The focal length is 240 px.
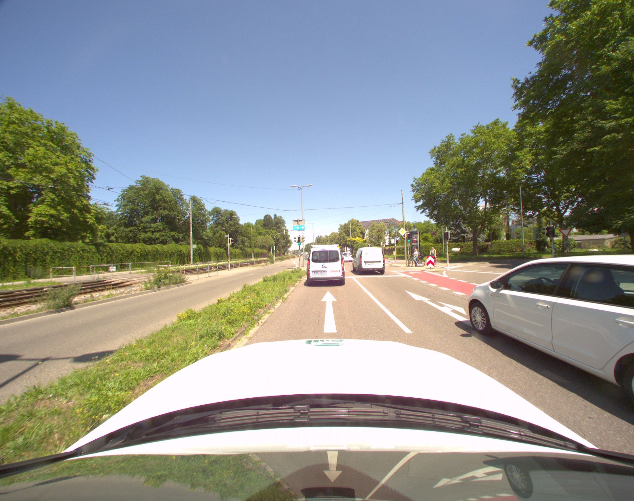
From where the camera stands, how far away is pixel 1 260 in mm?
15945

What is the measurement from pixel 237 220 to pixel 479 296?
66.0 meters

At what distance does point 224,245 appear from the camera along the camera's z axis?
52.9 metres

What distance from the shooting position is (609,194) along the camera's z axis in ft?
44.0

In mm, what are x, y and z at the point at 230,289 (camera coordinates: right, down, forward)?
(-4149, 1783, 10754)

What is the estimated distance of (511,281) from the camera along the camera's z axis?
3.68m

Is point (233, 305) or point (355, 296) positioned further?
point (355, 296)

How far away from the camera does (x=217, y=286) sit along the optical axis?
11.9 meters

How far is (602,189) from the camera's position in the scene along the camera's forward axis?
602 inches

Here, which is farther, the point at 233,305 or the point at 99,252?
the point at 99,252

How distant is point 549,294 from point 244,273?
1988 cm

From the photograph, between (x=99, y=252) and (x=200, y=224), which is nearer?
(x=99, y=252)

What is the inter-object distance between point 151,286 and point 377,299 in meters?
10.1

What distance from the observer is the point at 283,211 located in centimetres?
2603

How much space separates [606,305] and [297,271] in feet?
46.7

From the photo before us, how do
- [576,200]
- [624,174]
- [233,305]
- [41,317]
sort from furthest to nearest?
[576,200]
[624,174]
[41,317]
[233,305]

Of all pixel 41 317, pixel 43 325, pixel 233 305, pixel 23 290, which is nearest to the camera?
pixel 233 305

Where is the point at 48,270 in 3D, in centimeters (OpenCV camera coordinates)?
(-2160, 165, 1874)

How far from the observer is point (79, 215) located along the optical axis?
73.0 feet

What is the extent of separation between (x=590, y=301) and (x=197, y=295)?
34.3 ft

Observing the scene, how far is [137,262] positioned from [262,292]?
28.1 m

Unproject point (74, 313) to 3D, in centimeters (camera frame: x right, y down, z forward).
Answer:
(-718, 186, 691)

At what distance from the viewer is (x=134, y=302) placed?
837 cm
